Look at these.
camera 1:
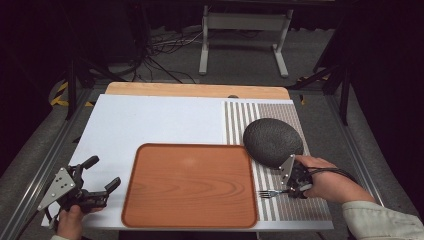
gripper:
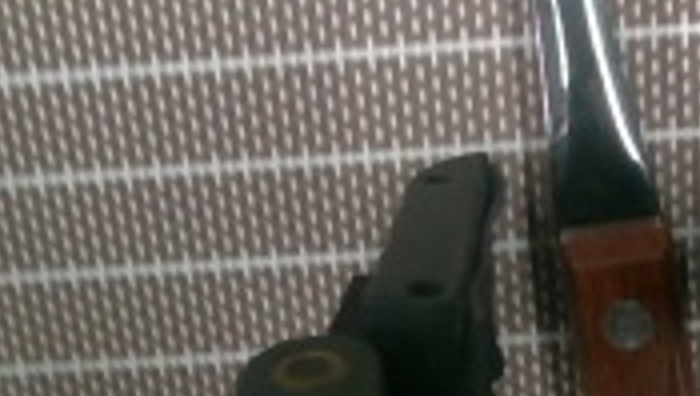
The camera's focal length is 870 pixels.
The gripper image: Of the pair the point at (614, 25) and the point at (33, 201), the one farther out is the point at (33, 201).
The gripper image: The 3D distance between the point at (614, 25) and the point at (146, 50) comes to 58 mm.
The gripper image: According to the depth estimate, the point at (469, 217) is 80 mm from the camera.
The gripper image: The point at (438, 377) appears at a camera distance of 69 mm.
